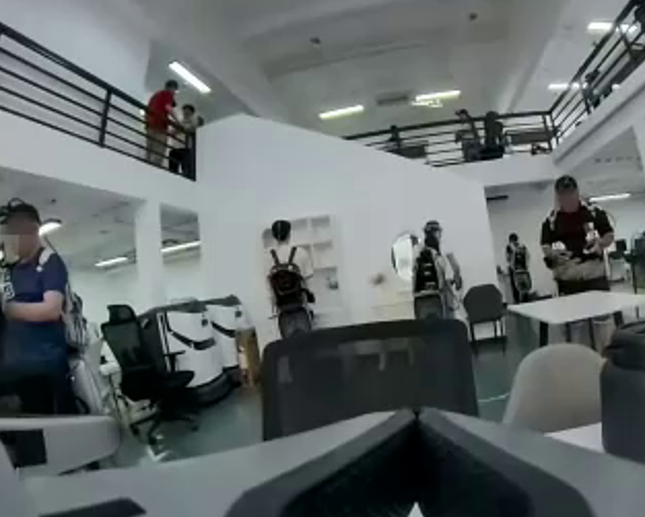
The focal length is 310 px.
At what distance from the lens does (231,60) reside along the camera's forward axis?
563.4 centimetres

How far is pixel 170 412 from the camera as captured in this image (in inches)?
103.54

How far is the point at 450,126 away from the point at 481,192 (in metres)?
2.318

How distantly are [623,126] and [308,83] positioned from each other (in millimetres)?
6370

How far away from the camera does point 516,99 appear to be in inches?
216.31

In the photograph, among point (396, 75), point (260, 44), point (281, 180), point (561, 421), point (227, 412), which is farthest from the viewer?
point (396, 75)

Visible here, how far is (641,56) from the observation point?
176.2 cm

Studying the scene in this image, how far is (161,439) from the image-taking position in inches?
90.51

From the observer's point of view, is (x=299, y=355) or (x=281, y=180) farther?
(x=281, y=180)

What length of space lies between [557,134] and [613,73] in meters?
1.612

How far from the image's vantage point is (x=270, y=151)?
13.190 ft

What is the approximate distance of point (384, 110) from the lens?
7.412 metres

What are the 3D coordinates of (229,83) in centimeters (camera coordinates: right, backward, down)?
(-187.8, -567.7, -323.7)

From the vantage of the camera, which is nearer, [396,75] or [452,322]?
[452,322]

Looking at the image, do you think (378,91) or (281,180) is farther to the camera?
(378,91)

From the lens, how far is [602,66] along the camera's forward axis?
2553 mm

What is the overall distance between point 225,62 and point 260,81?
1027mm

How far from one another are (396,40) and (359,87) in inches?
65.59

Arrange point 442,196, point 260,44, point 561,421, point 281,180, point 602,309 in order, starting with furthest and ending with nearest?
1. point 260,44
2. point 281,180
3. point 442,196
4. point 602,309
5. point 561,421

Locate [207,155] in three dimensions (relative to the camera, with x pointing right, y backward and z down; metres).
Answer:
(-1.654, -4.421, -1.417)

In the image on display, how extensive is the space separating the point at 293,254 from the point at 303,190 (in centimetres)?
87.5

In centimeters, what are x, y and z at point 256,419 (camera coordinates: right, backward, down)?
(-59.2, -247.9, 129.5)

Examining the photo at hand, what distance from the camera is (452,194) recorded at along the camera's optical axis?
326.6 centimetres
